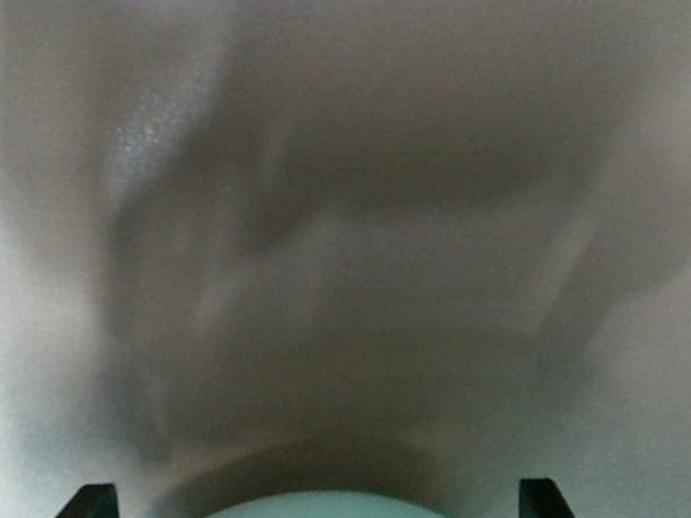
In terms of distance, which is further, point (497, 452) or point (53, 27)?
point (497, 452)

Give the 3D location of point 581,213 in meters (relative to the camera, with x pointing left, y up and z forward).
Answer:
(-0.049, 0.009, 0.138)

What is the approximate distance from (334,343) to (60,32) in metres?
0.085

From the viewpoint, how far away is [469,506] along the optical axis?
198 mm

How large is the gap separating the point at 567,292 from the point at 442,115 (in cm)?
5.4

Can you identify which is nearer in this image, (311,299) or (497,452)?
(311,299)

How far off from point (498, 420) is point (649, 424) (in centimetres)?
4.1

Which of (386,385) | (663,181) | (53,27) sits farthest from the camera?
(386,385)

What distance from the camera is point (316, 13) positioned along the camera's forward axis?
0.112 metres

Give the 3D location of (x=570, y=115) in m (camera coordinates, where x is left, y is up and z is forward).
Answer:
(-0.042, 0.027, 0.125)

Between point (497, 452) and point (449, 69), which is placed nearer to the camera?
point (449, 69)

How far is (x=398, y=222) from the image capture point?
138 millimetres

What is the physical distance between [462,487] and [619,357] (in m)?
0.060

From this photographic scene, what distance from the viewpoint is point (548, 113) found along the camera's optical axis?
0.124 metres

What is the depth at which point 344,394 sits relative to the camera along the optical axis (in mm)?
168

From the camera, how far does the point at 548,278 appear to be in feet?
0.486

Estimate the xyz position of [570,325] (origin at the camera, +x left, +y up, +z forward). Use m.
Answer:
(-0.053, -0.015, 0.157)

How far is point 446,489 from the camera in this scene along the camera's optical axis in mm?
192

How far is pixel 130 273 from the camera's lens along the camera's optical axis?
14.3cm

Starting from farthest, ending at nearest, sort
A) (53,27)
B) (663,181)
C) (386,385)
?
1. (386,385)
2. (663,181)
3. (53,27)

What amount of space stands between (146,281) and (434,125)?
0.068m

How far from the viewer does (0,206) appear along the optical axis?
0.435 ft

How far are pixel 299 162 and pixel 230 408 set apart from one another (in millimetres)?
71
